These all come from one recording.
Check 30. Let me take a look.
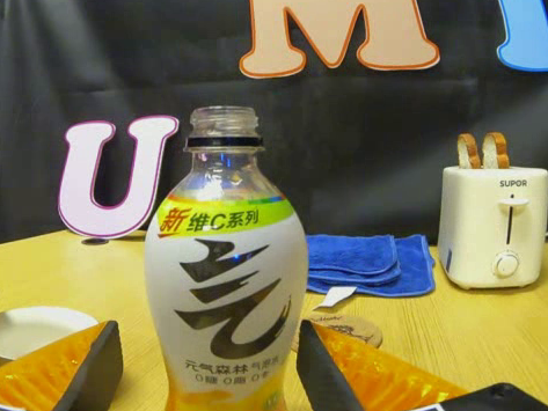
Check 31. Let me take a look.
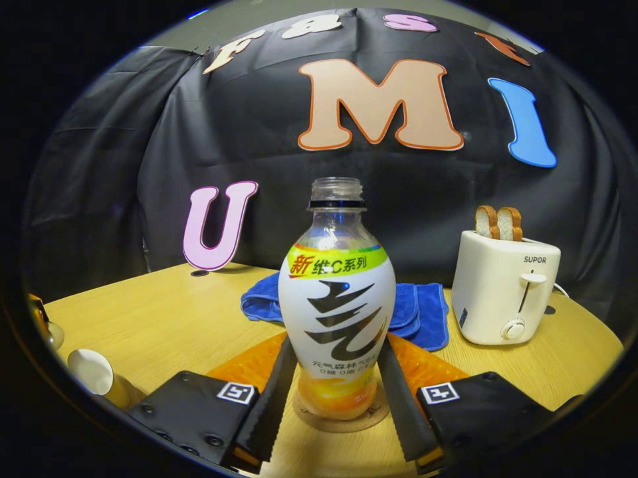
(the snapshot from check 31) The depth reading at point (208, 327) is 28 centimeters.
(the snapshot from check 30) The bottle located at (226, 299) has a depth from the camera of 11 centimeters.
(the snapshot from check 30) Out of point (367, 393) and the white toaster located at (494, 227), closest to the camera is point (367, 393).
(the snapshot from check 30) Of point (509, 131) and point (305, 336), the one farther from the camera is point (509, 131).
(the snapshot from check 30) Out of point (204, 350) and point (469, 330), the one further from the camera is point (469, 330).
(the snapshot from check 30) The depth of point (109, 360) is 12 centimeters.
